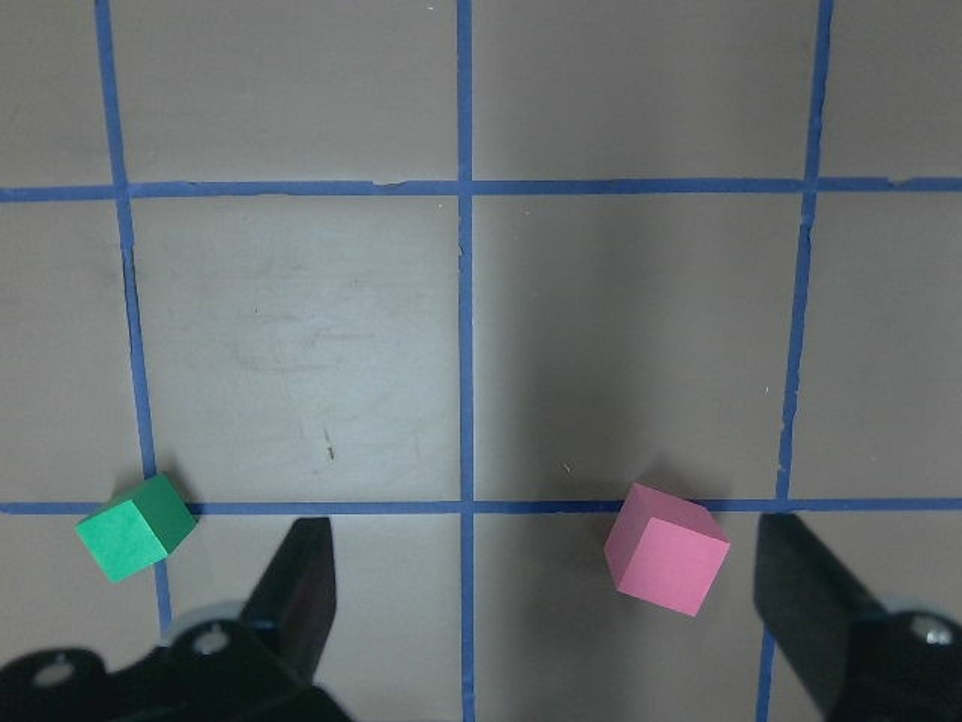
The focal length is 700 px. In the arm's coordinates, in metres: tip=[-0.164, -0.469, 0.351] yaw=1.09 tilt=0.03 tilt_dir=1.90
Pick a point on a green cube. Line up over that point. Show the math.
Green cube: pixel (142, 525)
Spot straight below the gripper: (511, 322)
Error right in the picture ~ -0.253 m
Error up in the picture ~ -0.129 m
Picture right, in the arm's axes = (cos(yaw), sin(yaw)) = (cos(1.09), sin(1.09)) = (0.462, 0.887)
Picture up, in the arm's axes = (-sin(yaw), cos(yaw)) = (-0.887, 0.462)
Move = error right * picture right + error up * picture up = -0.253 * (0.462, 0.887) + (-0.129) * (-0.887, 0.462) = (-0.002, -0.284) m
Target = tip + move = (-0.164, -0.469) + (-0.002, -0.284) = (-0.166, -0.753) m
Length of the move = sqrt((-0.002)**2 + (-0.284)**2) = 0.284 m
Already lined up (within 0.02 m)? 0.284 >= 0.02, so no
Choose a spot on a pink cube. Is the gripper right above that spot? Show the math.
Pink cube: pixel (666, 548)
Spot straight below the gripper: (511, 322)
Error right in the picture ~ 0.100 m
Error up in the picture ~ -0.145 m
Picture right, in the arm's axes = (cos(yaw), sin(yaw)) = (cos(1.09), sin(1.09)) = (0.462, 0.887)
Picture up, in the arm's axes = (-sin(yaw), cos(yaw)) = (-0.887, 0.462)
Move = error right * picture right + error up * picture up = 0.100 * (0.462, 0.887) + (-0.145) * (-0.887, 0.462) = (0.175, 0.022) m
Target = tip + move = (-0.164, -0.469) + (0.175, 0.022) = (0.011, -0.447) m
Length of the move = sqrt(0.175**2 + 0.022**2) = 0.176 m
Lined up (within 0.02 m)? 0.176 >= 0.02, so no
